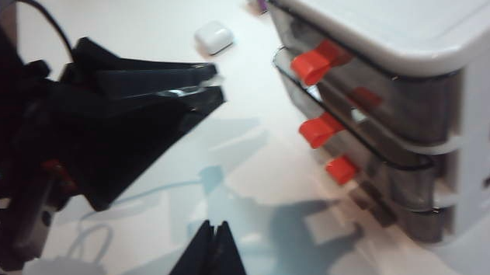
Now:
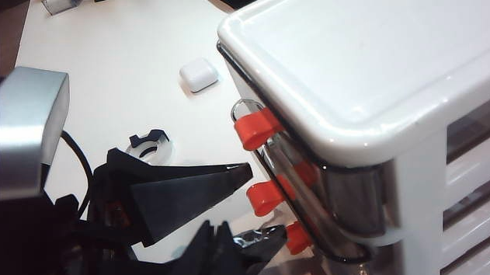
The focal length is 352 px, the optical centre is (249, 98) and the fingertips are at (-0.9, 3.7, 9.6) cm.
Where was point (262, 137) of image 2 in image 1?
[319, 72]
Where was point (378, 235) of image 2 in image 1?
[440, 143]
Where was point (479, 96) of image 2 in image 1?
out of view
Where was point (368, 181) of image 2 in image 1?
[438, 89]
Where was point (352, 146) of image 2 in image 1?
[426, 57]
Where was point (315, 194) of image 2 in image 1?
[375, 116]
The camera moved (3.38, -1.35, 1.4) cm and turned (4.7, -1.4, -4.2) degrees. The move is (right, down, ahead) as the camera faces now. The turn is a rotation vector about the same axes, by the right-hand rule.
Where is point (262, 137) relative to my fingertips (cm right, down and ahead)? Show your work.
In image 1: (319, 72)
Lens distortion: small
Corrected for the turn = (319, 72) rotated by (-4.7, 1.4, 4.2) degrees = (328, 106)
Disparity in x = 328 - 262 = 66 px
Pixels from centre = 328 - 249 = 79 px
Depth = (focal length × move right - pixels from centre × move ahead) / disparity = (352 × 3.38 - 79 × 1.4) / 66 = (1189.76 - 110.6) / 66 = 1079.16 / 66 = 16.4 cm
Right of the camera = (x - centre x) × depth / focal length = (262 - 249) × 16.4 / 352 = 0.6 cm
Down from the camera = (y - centre y) × depth / focal length = (137 - 98) × 16.4 / 352 = 1.8 cm
From the fingertips = (right, down, depth) - fingertips = (0.6, 1.8, 16.4) - (-0.9, 3.7, 9.6) = (1.5, -1.9, 6.8) cm
Between the fingers? no
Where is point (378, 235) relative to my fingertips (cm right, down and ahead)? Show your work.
In image 1: (440, 143)
Lens distortion: small
Corrected for the turn = (440, 143) rotated by (-4.7, 1.4, 4.2) degrees = (449, 188)
Disparity in x = 449 - 378 = 71 px
Pixels from centre = 449 - 249 = 200 px
Depth = (focal length × move right - pixels from centre × move ahead) / disparity = (352 × 3.38 - 200 × 1.4) / 71 = (1189.76 - 280) / 71 = 909.76 / 71 = 12.8 cm
Right of the camera = (x - centre x) × depth / focal length = (378 - 249) × 12.8 / 352 = 4.7 cm
Down from the camera = (y - centre y) × depth / focal length = (235 - 98) × 12.8 / 352 = 5.0 cm
From the fingertips = (right, down, depth) - fingertips = (4.7, 5.0, 12.8) - (-0.9, 3.7, 9.6) = (5.6, 1.3, 3.2) cm
Between the fingers? no
